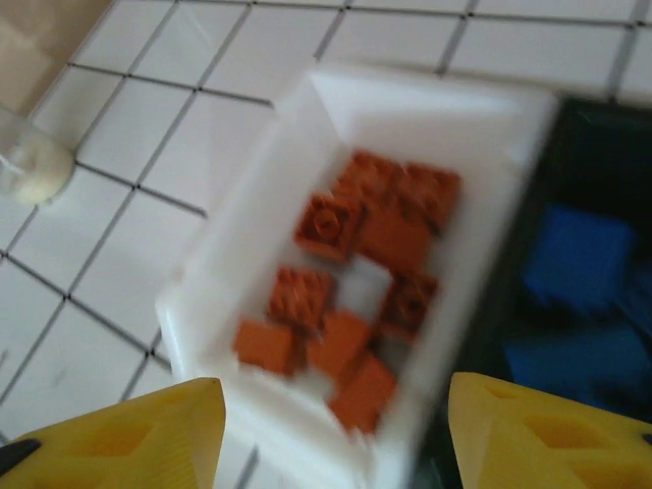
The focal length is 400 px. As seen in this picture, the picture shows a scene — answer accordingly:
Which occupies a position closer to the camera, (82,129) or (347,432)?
(347,432)

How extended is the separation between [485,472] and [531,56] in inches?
10.22

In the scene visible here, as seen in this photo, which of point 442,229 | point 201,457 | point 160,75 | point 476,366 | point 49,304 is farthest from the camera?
point 160,75

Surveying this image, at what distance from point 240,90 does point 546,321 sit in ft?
0.911

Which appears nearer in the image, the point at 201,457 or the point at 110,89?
the point at 201,457

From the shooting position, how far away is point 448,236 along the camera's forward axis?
22.1cm

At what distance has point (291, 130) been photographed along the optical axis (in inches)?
7.94

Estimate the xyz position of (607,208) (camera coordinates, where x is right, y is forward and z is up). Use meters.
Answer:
(0.124, 0.175, 0.018)

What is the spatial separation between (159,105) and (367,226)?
248 millimetres

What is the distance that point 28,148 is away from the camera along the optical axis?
0.329 metres

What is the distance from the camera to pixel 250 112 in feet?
1.034

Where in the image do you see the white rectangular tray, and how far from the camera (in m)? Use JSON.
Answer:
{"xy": [408, 96], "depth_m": 0.179}

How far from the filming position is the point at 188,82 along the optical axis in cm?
35.5

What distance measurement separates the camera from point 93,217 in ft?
1.086

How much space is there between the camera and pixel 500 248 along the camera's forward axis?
13.7cm

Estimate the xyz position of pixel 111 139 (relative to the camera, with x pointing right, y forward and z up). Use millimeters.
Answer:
(-194, 362, 100)

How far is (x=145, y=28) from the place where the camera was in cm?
41.4

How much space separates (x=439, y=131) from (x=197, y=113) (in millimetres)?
226
